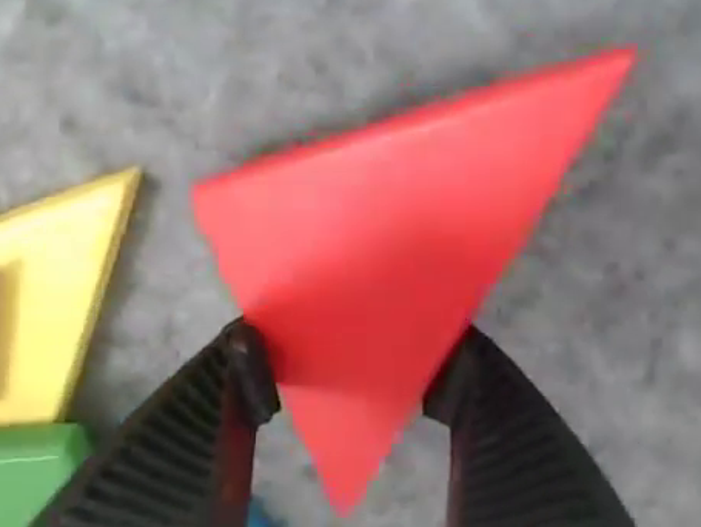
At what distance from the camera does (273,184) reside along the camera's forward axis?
4.17 inches

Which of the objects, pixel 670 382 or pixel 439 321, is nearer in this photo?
pixel 439 321

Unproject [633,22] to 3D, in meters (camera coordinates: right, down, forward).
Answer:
(0.044, -0.037, 0.106)

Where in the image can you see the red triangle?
[381, 219]

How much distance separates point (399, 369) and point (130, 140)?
0.060 metres

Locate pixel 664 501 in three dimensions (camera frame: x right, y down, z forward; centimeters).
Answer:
(6.8, 5.1, 15.4)

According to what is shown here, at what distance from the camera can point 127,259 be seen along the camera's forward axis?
133 mm

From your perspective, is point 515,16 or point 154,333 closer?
point 515,16

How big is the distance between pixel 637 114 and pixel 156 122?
8.0 centimetres

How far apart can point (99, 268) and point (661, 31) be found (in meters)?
0.101

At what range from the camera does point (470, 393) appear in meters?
0.109

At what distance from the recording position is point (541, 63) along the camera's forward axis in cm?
11.0

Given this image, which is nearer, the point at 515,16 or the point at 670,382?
the point at 515,16

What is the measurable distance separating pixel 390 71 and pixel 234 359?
0.052 m

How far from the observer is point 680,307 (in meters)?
0.130

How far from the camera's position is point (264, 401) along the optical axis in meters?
0.113

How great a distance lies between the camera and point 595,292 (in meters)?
0.129

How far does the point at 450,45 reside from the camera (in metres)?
0.109
